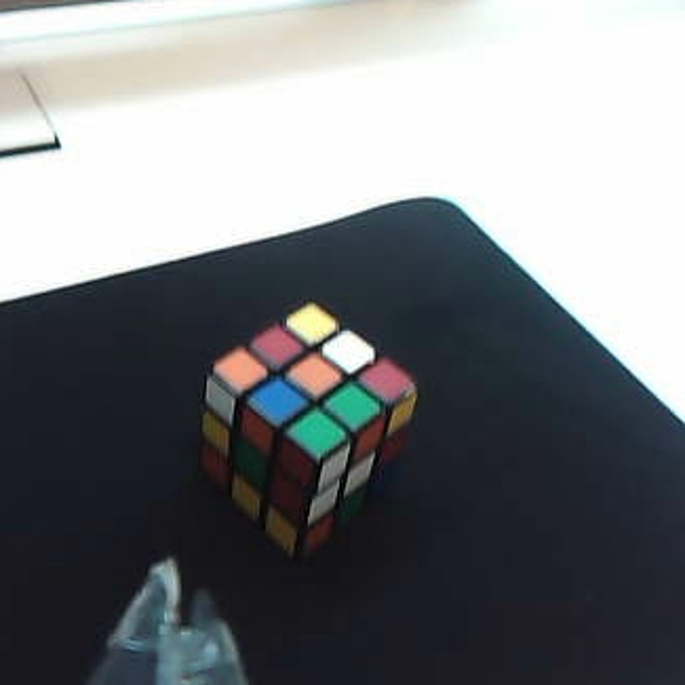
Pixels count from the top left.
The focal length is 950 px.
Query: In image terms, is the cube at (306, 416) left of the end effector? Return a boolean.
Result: false
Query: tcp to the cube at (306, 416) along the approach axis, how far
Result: Looks like 20.1 cm.
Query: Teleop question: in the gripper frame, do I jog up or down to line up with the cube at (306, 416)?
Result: The gripper should go down.
